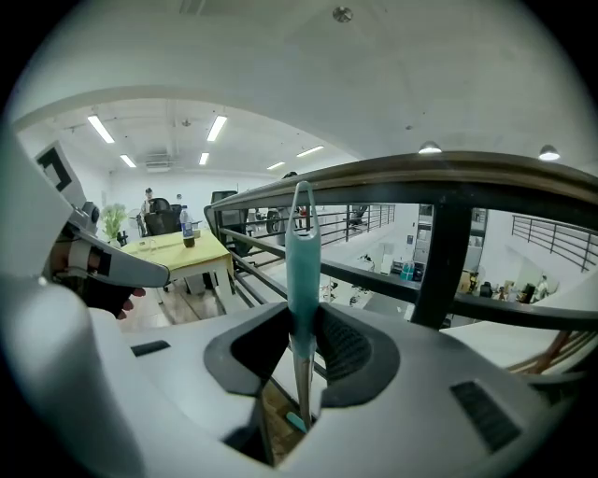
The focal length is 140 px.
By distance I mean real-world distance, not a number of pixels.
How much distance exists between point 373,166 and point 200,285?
2023mm

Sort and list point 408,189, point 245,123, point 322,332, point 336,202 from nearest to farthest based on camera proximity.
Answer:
point 322,332, point 408,189, point 336,202, point 245,123

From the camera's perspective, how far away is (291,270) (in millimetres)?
85

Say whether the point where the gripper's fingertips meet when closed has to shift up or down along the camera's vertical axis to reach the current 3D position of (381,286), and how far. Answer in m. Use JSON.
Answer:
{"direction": "down", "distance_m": 0.050}

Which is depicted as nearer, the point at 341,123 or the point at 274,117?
the point at 274,117

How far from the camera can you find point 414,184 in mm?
173

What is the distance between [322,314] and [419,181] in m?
0.222

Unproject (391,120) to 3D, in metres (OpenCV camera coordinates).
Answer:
(2.103, -2.686, 2.448)

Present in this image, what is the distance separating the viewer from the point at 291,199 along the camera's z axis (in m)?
0.384

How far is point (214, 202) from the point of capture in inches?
56.14

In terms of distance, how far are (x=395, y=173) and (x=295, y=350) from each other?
0.262m

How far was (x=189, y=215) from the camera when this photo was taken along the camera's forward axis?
25.98 inches

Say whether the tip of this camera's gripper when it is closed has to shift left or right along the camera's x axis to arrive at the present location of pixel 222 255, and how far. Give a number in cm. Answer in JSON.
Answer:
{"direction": "left", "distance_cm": 34.7}

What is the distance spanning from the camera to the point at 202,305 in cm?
123.5

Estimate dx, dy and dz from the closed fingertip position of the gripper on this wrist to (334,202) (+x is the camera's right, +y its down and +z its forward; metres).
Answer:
(0.075, -0.122, 0.186)

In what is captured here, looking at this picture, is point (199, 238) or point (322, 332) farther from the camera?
point (199, 238)

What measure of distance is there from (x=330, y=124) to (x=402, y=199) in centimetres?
268.7

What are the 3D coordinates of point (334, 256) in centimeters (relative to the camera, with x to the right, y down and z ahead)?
(57.2, 39.6, 246.5)

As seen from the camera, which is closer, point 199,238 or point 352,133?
point 199,238

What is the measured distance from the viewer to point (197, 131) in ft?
8.866

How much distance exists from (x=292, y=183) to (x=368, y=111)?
343.5 centimetres

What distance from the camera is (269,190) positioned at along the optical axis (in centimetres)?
44.5

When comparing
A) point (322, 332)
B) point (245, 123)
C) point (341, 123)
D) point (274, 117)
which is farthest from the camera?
point (245, 123)

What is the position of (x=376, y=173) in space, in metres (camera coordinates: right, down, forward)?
(0.124, -0.102, 0.209)

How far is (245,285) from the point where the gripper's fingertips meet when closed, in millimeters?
925

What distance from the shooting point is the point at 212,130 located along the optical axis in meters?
2.489

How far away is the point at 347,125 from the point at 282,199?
2.918 m
